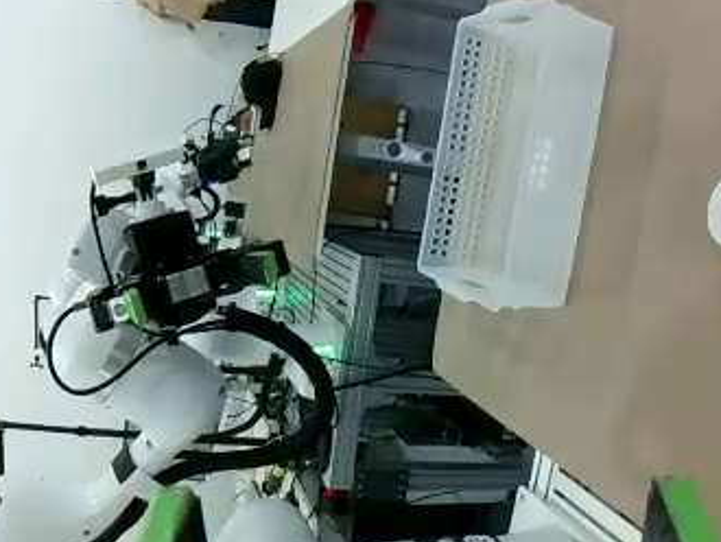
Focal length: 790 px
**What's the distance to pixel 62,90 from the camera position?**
12.5 ft.

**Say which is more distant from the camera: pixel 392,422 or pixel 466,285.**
Pixel 392,422.

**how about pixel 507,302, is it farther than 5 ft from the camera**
No.

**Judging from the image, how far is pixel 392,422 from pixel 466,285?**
5.2 ft.

